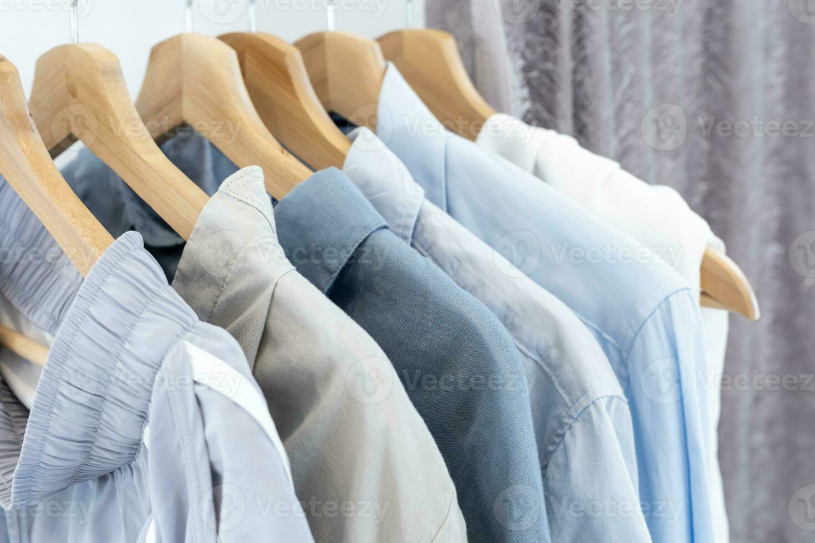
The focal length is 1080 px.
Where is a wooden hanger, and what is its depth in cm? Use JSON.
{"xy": [109, 128], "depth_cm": 75.4}
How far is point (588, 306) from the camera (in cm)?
77.8
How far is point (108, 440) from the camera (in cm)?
63.1
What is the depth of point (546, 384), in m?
0.717
